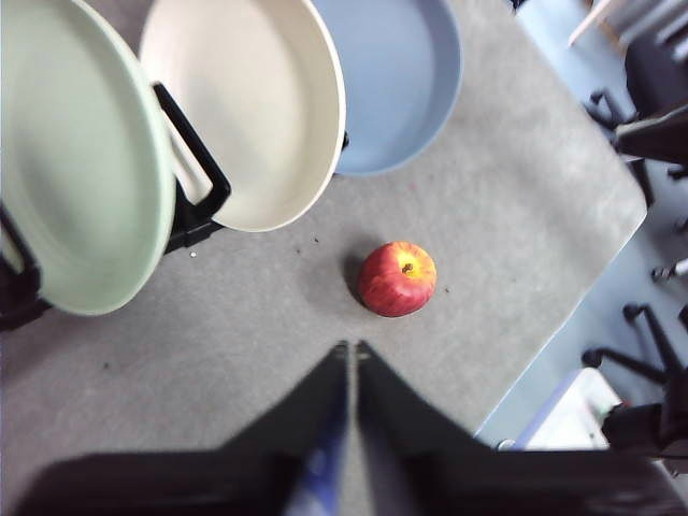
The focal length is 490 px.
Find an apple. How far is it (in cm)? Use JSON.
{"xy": [398, 278], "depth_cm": 44.2}
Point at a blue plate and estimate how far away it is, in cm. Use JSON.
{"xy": [398, 45], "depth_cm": 46.0}
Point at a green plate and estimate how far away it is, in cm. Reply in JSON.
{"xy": [89, 180], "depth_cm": 31.1}
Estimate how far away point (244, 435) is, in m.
0.084
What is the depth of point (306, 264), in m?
0.475
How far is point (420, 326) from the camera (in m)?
0.515
